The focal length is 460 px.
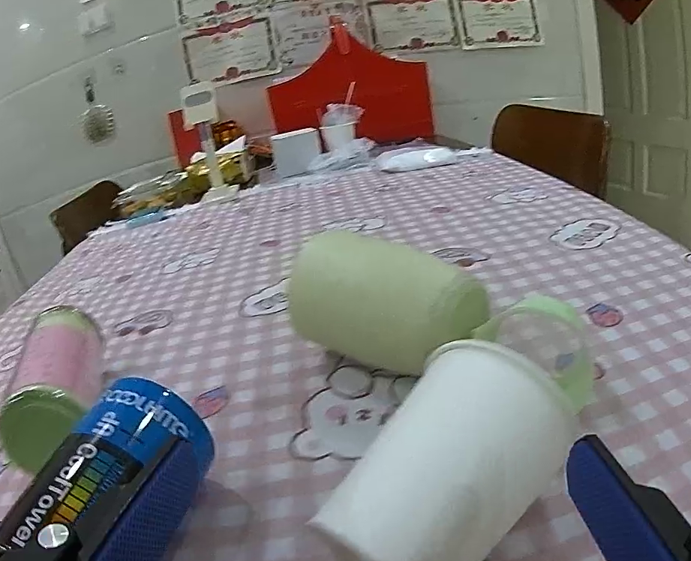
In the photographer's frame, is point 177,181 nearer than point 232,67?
Yes

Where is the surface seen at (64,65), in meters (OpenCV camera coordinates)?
(-0.888, -0.681, 1.143)

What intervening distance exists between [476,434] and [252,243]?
0.468 meters

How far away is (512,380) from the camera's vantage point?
151 mm

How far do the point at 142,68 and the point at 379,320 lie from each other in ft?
4.300

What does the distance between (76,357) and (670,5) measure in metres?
2.414

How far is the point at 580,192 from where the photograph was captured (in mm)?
549

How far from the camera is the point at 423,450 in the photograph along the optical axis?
0.458ft

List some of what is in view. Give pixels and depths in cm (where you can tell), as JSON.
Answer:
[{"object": "clear green-rimmed cup", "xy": [542, 346]}, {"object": "white paper cup", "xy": [452, 481], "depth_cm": 13.0}, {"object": "pale green cup", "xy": [384, 301], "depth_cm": 24.4}]

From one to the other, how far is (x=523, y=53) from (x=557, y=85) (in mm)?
160

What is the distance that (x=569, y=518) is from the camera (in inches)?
6.23

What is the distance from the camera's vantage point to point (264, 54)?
1.218 meters

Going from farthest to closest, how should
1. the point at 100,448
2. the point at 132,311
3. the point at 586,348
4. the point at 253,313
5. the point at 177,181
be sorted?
1. the point at 177,181
2. the point at 132,311
3. the point at 253,313
4. the point at 586,348
5. the point at 100,448

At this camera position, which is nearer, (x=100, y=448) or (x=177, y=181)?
(x=100, y=448)

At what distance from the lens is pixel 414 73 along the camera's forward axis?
3.568 ft

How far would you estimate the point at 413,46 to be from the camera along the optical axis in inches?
48.86

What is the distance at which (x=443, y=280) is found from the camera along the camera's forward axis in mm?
236

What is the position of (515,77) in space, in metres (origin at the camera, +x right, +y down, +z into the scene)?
(0.521, -0.648, 1.293)
